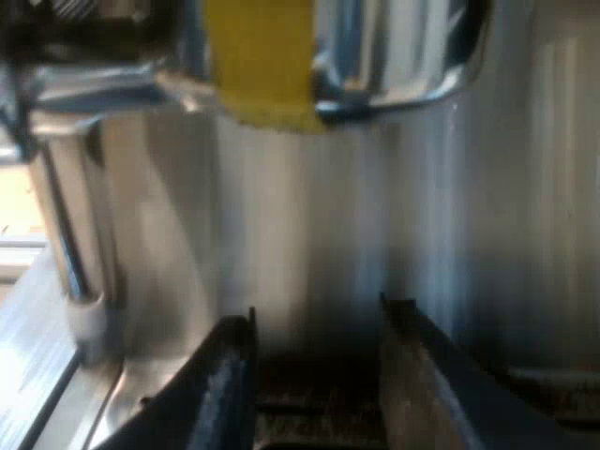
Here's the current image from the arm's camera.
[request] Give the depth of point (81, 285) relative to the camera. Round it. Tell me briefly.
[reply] Measured from the camera, point (81, 285) is 8 in away.
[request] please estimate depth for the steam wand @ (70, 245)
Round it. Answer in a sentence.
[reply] The z-distance from the camera to the steam wand @ (70, 245) is 8 in.
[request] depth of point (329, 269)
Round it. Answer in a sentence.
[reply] From the viewpoint of this photo, point (329, 269) is 8 in away.
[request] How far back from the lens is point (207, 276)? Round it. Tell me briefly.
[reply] The camera sees point (207, 276) at a depth of 8 in.
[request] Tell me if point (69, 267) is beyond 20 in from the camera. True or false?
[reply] false
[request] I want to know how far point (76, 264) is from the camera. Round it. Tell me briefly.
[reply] In camera coordinates, point (76, 264) has a depth of 8 in.
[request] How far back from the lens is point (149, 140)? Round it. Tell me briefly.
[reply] By my estimate, point (149, 140) is 7 in from the camera.
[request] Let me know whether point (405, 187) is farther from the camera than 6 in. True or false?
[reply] true
